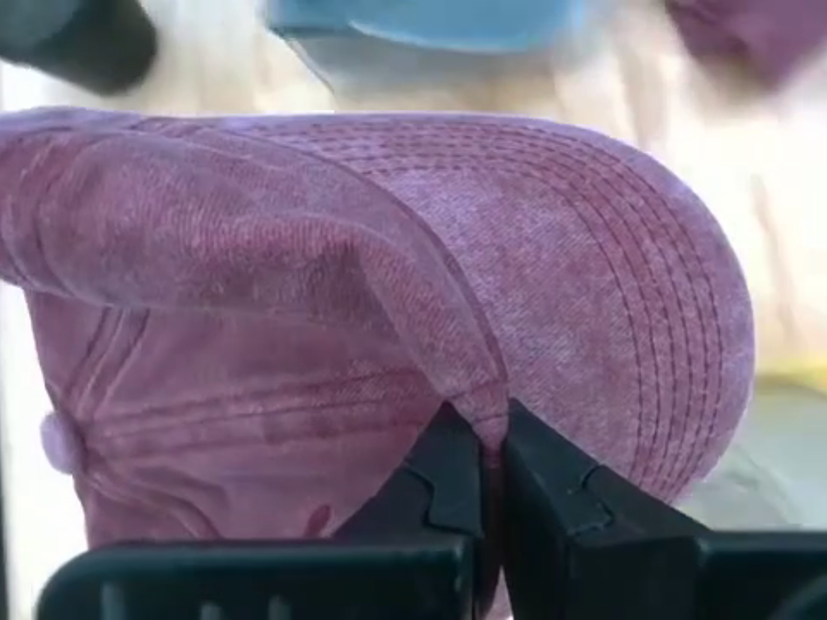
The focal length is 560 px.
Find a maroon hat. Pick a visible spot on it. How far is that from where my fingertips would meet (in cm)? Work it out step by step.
Where the fingertips would meet: at (473, 413), depth ≈ 11.0 cm
Maroon hat: at (297, 274), depth ≈ 11.0 cm
Forward = object depth - fingertip depth = 11.0 - 11.0 = 0.0 cm
Right of the fingertips ≈ -3.5 cm
Down from the fingertips ≈ -2.7 cm
Straight-line distance = sqrt(forward^2 + right^2 + down^2) = sqrt(0.0^2 + (-3.5)^2 + (-2.7)^2) = 4.4 cm
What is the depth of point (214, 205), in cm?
11.4
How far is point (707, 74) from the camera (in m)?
0.403
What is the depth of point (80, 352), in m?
0.144
